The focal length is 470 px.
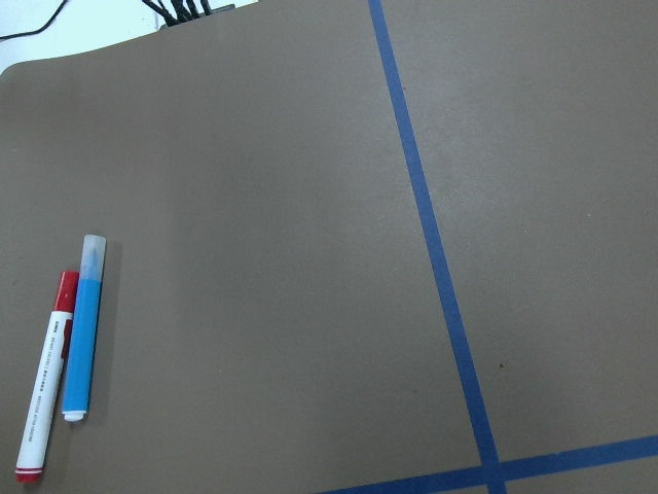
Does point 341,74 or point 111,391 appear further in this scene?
point 341,74

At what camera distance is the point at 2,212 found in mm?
403

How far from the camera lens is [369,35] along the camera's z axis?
1.284 ft

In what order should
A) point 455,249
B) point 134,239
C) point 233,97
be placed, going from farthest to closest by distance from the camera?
point 233,97
point 134,239
point 455,249

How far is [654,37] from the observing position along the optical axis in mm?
344

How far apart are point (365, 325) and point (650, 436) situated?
173mm

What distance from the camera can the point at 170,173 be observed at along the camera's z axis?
1.258 ft

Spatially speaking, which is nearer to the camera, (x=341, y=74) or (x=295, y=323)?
(x=295, y=323)

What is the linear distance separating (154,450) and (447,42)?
0.368 meters

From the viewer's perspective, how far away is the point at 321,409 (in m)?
0.303

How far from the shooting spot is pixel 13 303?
14.63 inches

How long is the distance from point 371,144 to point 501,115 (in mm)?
96

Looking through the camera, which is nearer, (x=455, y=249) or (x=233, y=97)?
(x=455, y=249)

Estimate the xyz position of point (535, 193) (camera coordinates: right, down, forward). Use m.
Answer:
(0.140, -0.035, 0.323)

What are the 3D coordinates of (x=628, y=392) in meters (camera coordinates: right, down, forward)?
(0.174, 0.085, 0.274)

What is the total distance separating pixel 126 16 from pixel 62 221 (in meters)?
0.350

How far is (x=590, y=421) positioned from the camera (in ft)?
0.896

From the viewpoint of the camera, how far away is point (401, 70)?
0.375 m

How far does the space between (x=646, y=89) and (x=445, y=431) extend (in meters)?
0.274

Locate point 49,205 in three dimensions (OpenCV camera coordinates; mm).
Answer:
(-233, -33, 396)

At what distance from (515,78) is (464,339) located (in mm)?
199

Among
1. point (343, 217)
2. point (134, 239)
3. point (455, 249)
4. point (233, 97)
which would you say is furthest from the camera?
point (233, 97)

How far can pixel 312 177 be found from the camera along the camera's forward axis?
1.176 ft
